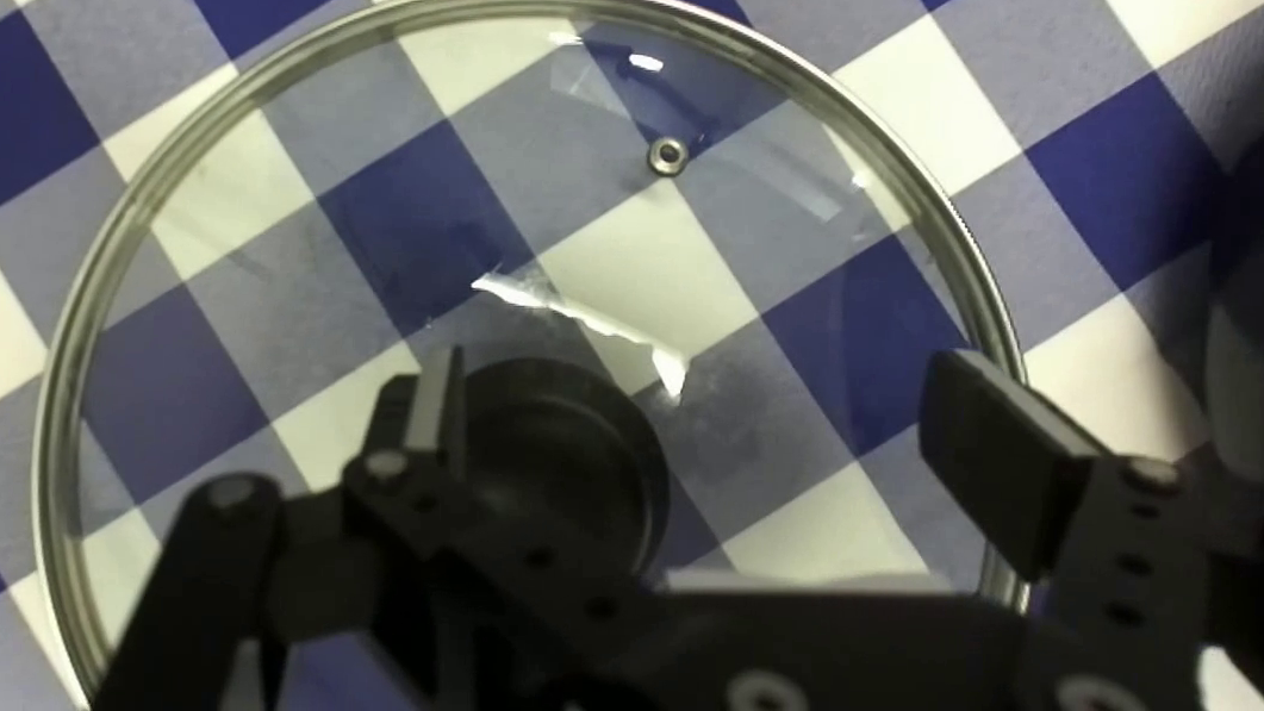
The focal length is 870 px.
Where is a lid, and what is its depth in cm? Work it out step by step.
Location: (533, 170)
Edges: (51, 360), (986, 268)
Size in the image = √((986 - 51)² + (360 - 268)²) = 940 px
Actual size ≈ 23.8 cm
Distance = focal length · actual size / size in the image = 870 · 23.8 / 940 = 22.0 cm
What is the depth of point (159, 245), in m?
0.233
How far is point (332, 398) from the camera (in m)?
0.232
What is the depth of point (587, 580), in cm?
8.9
